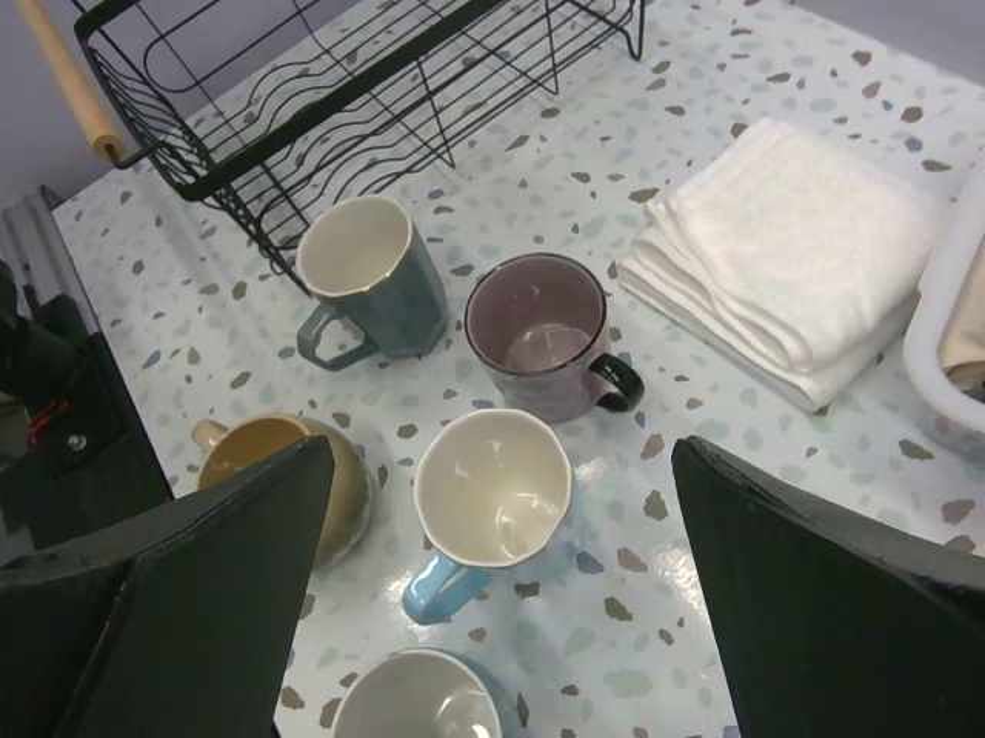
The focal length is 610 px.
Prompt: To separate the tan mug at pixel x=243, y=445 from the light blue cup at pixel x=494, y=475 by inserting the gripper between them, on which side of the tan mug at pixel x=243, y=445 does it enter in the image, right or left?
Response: right

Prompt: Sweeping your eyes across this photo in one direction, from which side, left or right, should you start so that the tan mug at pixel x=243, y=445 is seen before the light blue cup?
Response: left

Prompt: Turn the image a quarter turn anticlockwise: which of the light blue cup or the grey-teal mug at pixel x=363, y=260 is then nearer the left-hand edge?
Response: the grey-teal mug

